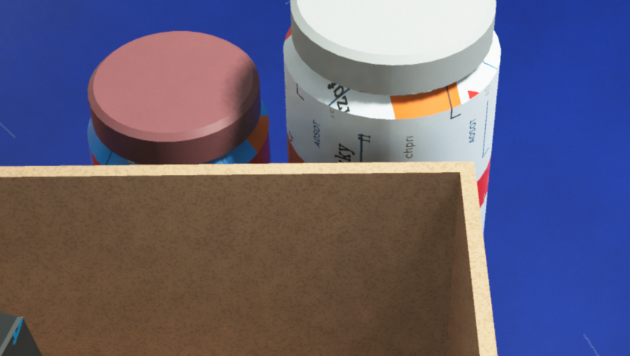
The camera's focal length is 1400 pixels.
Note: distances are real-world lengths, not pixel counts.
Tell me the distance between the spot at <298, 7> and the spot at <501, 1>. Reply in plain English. 26.5 centimetres or so.
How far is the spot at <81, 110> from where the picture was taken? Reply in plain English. Roughly 60.6 centimetres.
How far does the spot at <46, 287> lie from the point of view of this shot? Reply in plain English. It's roughly 43.3 centimetres from the lens.
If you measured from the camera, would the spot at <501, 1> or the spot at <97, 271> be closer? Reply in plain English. The spot at <97, 271> sits closer.
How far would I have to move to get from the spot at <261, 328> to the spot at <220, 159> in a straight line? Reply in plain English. It's about 5.6 centimetres.
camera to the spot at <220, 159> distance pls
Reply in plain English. The camera is 45.2 centimetres from the spot at <220, 159>.
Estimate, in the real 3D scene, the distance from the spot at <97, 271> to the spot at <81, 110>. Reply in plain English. I'd say 19.1 centimetres.
